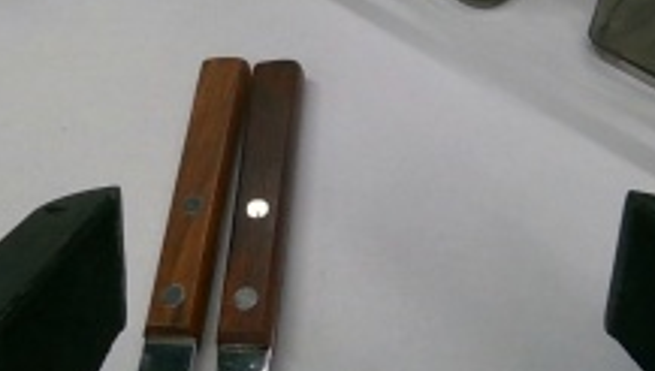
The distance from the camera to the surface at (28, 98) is 22.4 centimetres.
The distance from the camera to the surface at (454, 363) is 15.0 centimetres.
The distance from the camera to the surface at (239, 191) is 17.5 centimetres.
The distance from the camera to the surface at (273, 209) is 17.0 centimetres.
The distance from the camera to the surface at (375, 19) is 23.4 centimetres.
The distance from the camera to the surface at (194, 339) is 15.3 centimetres.
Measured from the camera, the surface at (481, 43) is 22.1 centimetres away.
